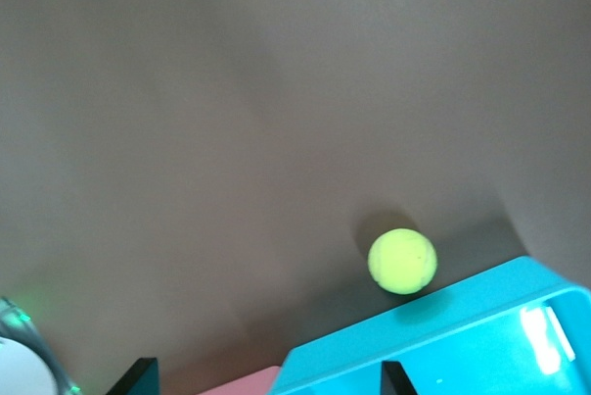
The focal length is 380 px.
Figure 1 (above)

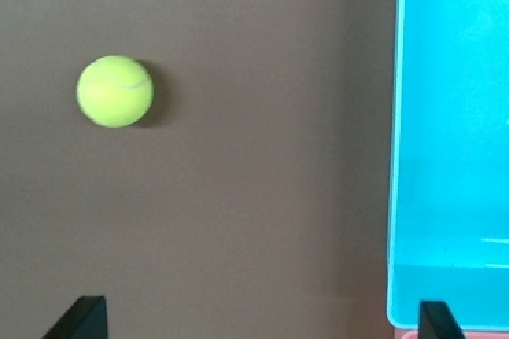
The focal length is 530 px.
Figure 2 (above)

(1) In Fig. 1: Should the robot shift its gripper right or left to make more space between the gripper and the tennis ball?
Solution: left
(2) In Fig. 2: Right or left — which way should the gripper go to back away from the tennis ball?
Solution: right
